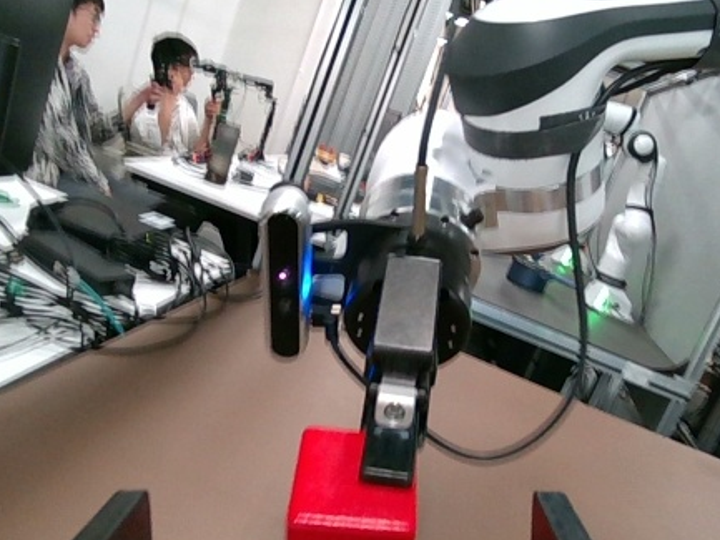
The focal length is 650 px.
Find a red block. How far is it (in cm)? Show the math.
Location: (351, 515)
Edge pixels: (288, 505), (416, 524)
Size in the image = sqrt((416 - 288)^2 + (524 - 505)^2) = 129 px
True size ≈ 5.9 cm
Depth = focal length * true size / size in the image = 650 * 5.9 / 129 = 29.7 cm
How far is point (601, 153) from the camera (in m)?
0.490
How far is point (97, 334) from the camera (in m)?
0.878
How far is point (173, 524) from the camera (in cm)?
58.2
